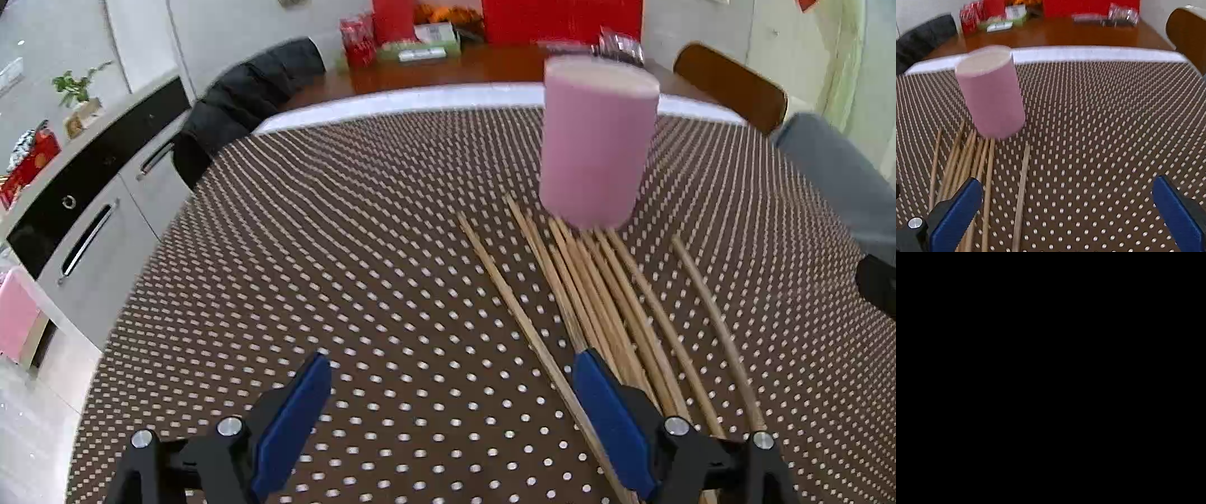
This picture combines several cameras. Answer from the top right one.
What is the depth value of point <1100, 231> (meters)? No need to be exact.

Around 0.19 m.

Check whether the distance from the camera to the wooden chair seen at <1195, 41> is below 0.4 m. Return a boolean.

False

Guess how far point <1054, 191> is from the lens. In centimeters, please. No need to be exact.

Around 23 cm.

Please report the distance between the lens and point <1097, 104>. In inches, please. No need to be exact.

Around 13 in.

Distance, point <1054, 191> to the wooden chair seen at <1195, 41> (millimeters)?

Around 749 mm.

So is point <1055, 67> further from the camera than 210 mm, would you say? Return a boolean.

True

